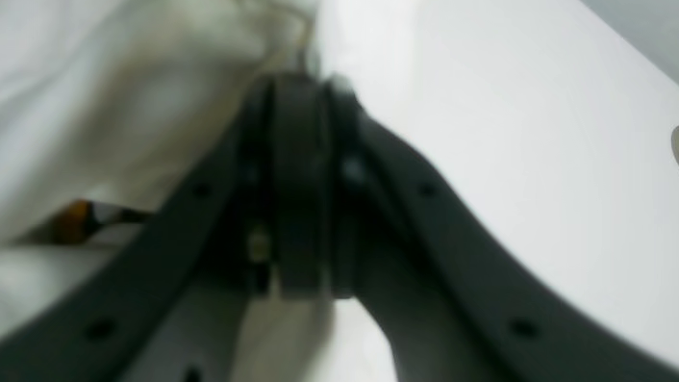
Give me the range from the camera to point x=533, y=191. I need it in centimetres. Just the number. 44.1
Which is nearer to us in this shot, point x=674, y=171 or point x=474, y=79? point x=474, y=79
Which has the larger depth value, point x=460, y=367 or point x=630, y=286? point x=630, y=286
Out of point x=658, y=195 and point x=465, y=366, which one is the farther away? point x=658, y=195
